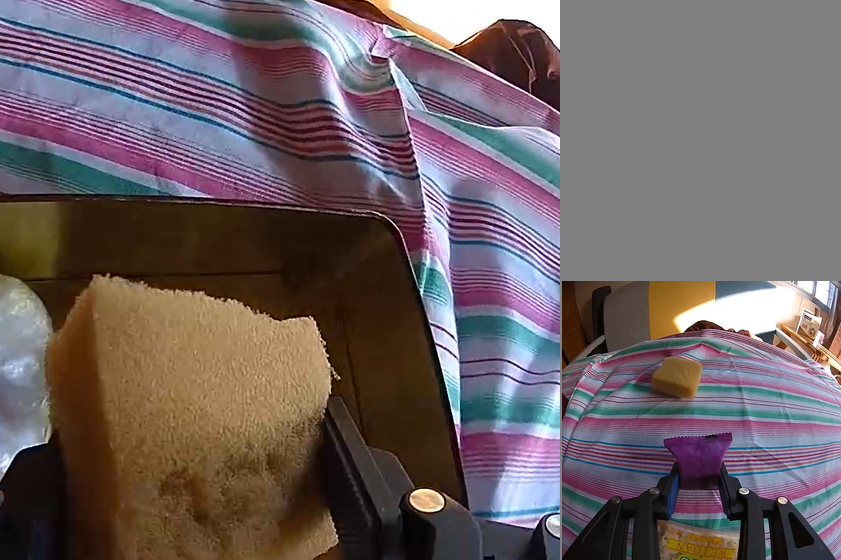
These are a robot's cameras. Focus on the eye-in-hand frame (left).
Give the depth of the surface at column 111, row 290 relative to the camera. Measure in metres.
0.085 m
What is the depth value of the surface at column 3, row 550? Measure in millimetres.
58 mm
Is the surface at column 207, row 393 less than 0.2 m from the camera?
yes
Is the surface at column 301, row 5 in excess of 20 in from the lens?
no
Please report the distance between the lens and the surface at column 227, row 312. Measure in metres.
0.103 m
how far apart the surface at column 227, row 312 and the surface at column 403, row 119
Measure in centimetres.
18.5 cm
